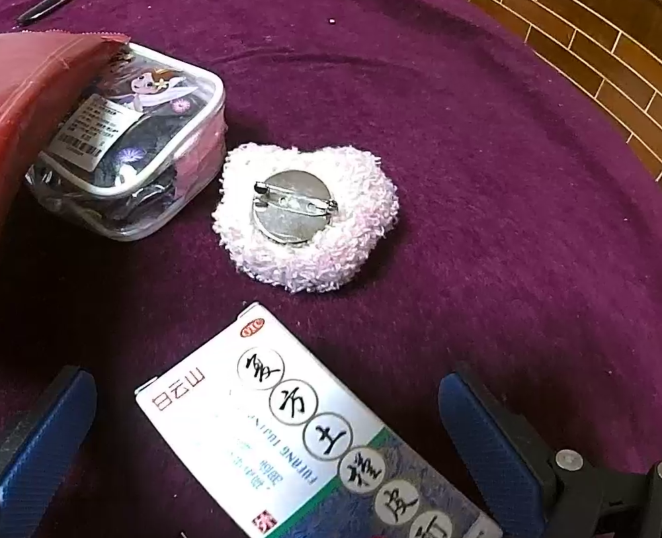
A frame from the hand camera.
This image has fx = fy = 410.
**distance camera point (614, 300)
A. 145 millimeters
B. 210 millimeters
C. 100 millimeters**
A.

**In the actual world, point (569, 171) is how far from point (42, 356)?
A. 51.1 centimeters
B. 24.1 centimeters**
B.

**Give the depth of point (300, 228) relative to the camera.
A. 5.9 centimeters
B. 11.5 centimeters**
B.

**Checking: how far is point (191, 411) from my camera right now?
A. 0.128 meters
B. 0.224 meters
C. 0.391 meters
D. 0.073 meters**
D.

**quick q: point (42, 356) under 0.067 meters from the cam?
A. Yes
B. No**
B.

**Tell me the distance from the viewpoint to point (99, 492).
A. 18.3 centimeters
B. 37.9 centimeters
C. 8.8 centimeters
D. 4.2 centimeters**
C.

